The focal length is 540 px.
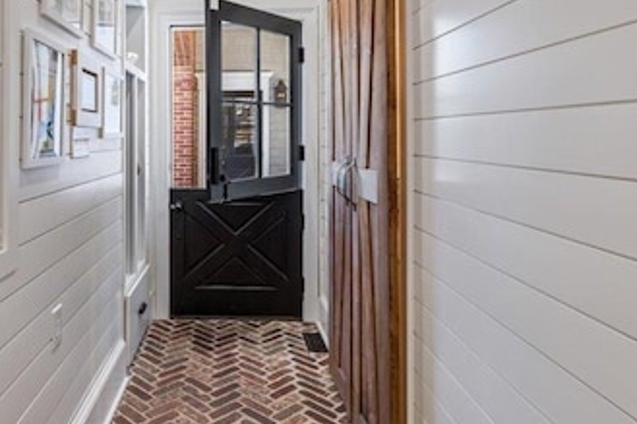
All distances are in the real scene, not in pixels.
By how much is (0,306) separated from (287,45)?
296 centimetres

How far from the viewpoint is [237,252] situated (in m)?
4.10

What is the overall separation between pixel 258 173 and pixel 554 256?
262 centimetres

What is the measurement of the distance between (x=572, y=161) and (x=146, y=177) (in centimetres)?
312

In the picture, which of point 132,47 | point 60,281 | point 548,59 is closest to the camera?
point 548,59

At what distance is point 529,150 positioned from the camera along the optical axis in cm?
130

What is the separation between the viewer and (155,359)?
11.1 feet

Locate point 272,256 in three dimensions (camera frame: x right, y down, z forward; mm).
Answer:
(-374, 325, 4173)

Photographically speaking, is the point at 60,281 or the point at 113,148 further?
the point at 113,148

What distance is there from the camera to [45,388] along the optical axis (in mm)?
1783

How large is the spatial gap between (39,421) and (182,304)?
2.36m

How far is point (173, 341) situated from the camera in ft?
12.0

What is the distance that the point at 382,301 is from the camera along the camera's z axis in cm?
218

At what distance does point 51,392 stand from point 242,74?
2341 millimetres

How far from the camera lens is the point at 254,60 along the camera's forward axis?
357 centimetres

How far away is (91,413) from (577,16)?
7.42 ft

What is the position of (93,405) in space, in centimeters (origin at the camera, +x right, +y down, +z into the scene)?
(-99, 84, 233)

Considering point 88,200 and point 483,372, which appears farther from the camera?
point 88,200

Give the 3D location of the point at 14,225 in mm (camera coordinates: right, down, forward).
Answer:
(-866, 46, 1424)

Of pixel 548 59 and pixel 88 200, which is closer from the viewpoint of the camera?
pixel 548 59

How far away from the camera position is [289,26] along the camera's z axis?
382 centimetres

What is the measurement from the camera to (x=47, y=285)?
1.77 meters

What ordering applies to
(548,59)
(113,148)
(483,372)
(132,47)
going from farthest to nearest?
(132,47), (113,148), (483,372), (548,59)
